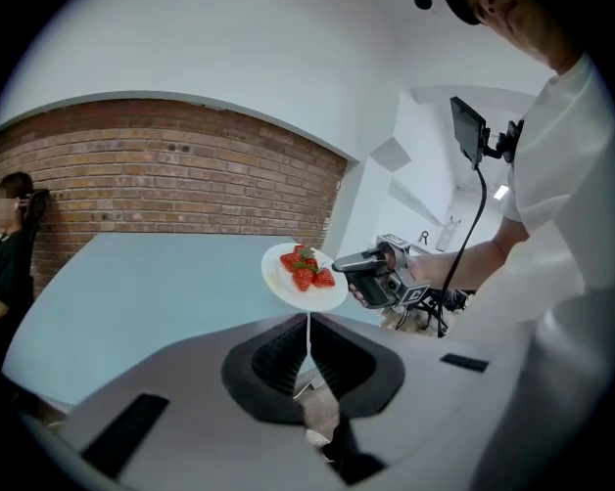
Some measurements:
- Compute the depth of the spot at x=337, y=183 in camera coordinates. [centimetres] Tell me briefly.
- It's roughly 110.4 centimetres from the lens.
- Report the point-to-point distance between the spot at x=232, y=281 and the spot at x=362, y=302. [centimetres] Tell me briefly.
- I get 42.5 centimetres.
- Guess how far the spot at x=424, y=191 is from the lens. [centimetres] Tell me briefly.
- About 192.8 centimetres.
- I need the depth offset of the spot at x=416, y=135 relative to the spot at x=290, y=275, please. [centimetres] Tell me briefly.
- My estimate is 63.7 centimetres.
- Estimate how far from the lens the spot at x=232, y=281 is. [centimetres] Tell me briefly.
- Depth: 47.7 centimetres.
- Say the depth of the spot at x=194, y=288. [centimetres] Tell me briefly.
- It's 39.0 centimetres away.
- Does the spot at x=362, y=302 lie beyond 11 centimetres of the camera?
- yep
